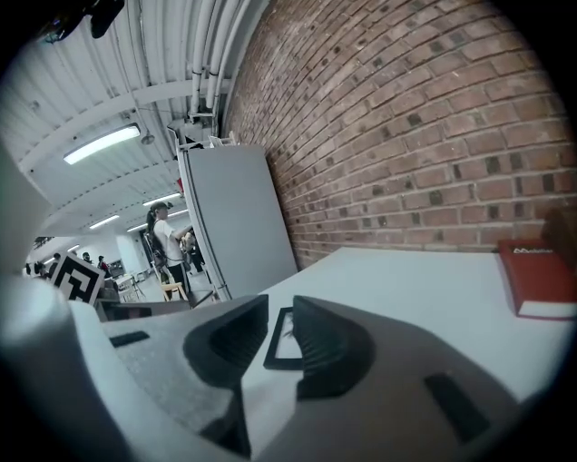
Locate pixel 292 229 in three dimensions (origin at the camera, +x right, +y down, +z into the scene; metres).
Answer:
(0.029, -0.013, 0.990)

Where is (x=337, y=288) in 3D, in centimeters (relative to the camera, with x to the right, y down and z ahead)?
(13.5, 15.7, 35.4)

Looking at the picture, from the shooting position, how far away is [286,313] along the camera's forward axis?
0.957 feet

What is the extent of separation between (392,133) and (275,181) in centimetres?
78.9

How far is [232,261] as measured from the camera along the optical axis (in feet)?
2.402

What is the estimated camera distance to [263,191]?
847mm

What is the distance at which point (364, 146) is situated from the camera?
0.414m

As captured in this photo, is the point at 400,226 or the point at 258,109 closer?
the point at 400,226

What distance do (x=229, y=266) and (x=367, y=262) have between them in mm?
678

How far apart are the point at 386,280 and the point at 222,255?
73.5 cm

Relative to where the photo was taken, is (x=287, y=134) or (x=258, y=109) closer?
(x=287, y=134)

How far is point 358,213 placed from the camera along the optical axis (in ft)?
1.739

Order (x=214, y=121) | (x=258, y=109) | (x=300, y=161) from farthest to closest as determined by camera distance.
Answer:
(x=214, y=121), (x=258, y=109), (x=300, y=161)

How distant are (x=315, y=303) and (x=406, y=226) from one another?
482 millimetres

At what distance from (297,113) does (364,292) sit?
0.829m

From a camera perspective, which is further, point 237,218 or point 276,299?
point 237,218

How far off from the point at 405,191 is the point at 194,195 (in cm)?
91.9

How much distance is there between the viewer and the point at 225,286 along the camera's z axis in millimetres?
702

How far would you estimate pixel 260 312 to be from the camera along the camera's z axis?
9.8 centimetres

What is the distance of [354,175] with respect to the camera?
1.614 feet

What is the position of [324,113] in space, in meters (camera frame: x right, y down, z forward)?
(0.161, -0.508, 0.478)

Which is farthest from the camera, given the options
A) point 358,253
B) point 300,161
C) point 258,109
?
point 258,109

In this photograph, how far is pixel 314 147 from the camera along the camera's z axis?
0.595 meters
